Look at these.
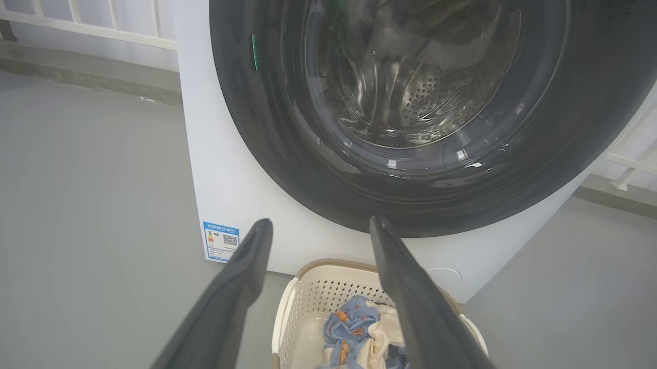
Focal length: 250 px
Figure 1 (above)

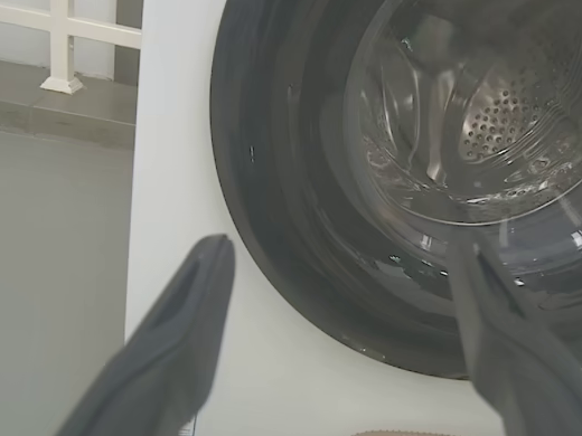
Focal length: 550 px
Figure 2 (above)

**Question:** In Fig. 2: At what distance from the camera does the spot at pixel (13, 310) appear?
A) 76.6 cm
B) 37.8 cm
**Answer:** A

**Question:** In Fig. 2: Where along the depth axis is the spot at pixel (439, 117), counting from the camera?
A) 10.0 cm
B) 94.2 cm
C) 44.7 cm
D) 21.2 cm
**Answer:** C

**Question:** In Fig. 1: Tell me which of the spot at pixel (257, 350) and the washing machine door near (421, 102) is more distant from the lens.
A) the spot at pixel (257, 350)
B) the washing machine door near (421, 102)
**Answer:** A

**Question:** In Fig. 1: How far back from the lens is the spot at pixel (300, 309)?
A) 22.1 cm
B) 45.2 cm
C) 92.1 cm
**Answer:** B

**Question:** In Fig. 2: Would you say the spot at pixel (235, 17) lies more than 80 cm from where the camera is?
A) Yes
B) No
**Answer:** B

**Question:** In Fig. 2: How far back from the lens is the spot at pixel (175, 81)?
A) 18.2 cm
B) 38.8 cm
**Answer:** B

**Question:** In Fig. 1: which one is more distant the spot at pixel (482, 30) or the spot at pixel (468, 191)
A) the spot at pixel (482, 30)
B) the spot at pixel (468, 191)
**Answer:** B

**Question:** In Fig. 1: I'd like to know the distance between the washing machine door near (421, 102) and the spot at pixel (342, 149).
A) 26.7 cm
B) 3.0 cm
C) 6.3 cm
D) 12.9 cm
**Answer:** D

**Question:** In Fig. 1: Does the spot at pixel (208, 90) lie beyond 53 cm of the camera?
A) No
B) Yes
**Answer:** A

